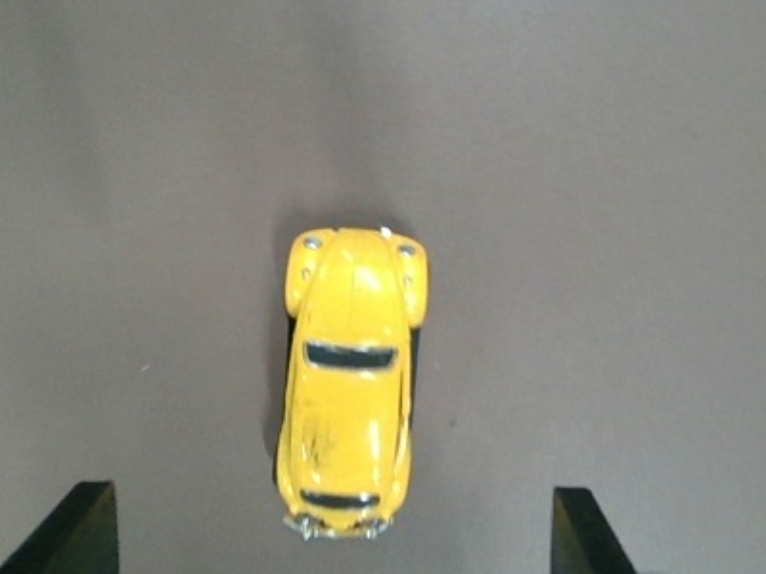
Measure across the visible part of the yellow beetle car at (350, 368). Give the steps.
Physical size ~ 10.0 cm
Endpoints: (341, 536), (359, 231)
Size in pixels = sqrt((359 - 341)**2 + (536 - 231)**2) = 306 px
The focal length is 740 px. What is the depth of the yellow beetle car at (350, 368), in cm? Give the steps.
Depth = focal length * physical size / size in pixels = 740 * 10.0 / 306 = 24.2 cm
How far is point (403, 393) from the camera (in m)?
0.245
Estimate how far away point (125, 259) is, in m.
0.265
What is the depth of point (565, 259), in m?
0.266
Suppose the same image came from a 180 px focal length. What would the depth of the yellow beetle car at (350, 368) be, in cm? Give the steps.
Depth = focal length * physical size / size in pixels = 180 * 10.0 / 306 = 5.9 cm
